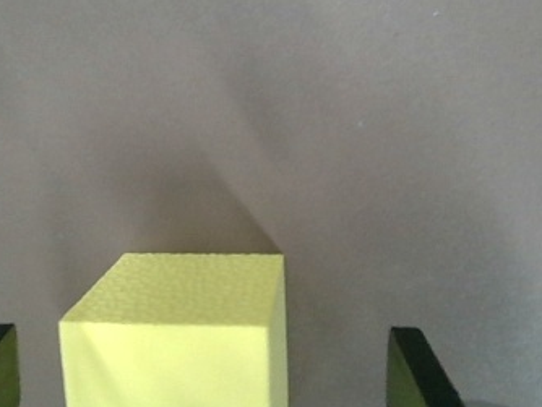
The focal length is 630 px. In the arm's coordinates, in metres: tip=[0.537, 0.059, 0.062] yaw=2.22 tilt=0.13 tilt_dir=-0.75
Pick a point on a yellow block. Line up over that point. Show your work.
Yellow block: at (174, 346)
Where the gripper would land: (208, 353)
Error right in the picture ≈ -0.009 m
Error up in the picture ≈ 0.002 m
Picture right, in the arm's axes = (cos(yaw), sin(yaw)) = (cos(2.22), sin(2.22)) = (-0.605, 0.797)
Picture up, in the arm's axes = (-sin(yaw), cos(yaw)) = (-0.797, -0.605)
Move = error right * picture right + error up * picture up = -0.009 * (-0.605, 0.797) + 0.002 * (-0.797, -0.605) = (0.004, -0.008) m
Target = tip + move = (0.537, 0.059) + (0.004, -0.008) = (0.541, 0.051) m
Distance to move = sqrt(0.004^2 + (-0.008)^2) = 0.009 m
Lined up already (within 0.02 m)? 0.009 < 0.02, so yes
